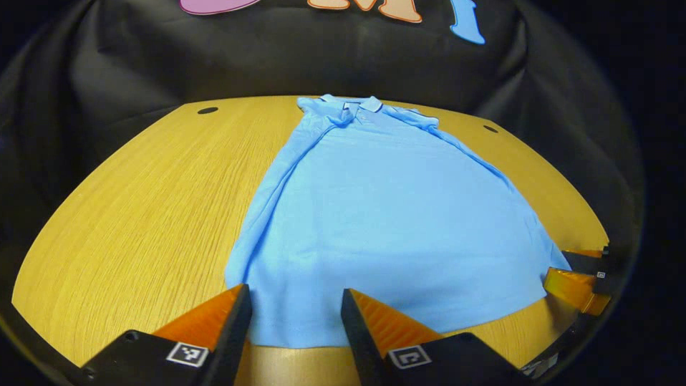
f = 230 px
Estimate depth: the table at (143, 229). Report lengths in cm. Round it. 15
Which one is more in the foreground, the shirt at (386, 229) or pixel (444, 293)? pixel (444, 293)
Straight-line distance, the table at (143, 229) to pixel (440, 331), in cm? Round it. 27
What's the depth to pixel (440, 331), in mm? 121
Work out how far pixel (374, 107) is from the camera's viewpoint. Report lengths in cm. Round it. 51
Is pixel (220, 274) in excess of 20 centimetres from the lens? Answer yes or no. no
